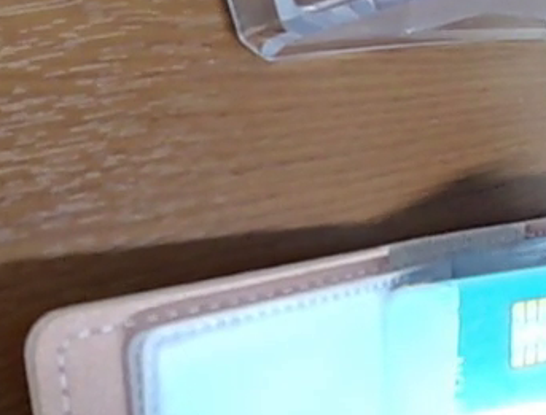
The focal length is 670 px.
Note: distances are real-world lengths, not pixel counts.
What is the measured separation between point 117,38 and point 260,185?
29mm

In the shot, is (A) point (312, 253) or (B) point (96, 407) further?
(A) point (312, 253)

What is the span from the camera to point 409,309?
0.316 ft

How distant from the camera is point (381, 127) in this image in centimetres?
11.1

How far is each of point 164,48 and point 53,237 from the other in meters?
0.03

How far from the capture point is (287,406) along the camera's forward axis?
0.09 m

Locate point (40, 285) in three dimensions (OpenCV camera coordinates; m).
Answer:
(-0.029, 0.009, 0.079)

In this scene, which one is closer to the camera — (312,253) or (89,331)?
(89,331)

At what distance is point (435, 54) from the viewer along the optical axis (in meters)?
0.12

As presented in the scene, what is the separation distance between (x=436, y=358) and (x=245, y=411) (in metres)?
0.03

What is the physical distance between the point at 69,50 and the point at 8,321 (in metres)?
0.04

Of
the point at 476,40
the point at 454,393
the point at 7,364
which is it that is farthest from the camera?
the point at 476,40

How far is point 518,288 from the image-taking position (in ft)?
0.32

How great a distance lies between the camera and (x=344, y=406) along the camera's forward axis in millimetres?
94

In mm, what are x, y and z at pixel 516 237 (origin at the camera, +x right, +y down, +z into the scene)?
(48, 4, 123)

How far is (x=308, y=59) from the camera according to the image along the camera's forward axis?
0.341 feet

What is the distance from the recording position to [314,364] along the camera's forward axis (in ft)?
0.30

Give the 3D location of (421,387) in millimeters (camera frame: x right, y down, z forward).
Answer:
(23, 26, 96)

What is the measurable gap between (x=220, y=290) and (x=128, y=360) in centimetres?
1.5

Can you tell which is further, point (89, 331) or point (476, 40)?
point (476, 40)

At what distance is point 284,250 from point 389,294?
0.055ft

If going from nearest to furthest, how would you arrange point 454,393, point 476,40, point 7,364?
point 7,364, point 454,393, point 476,40

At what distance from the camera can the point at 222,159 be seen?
95 mm
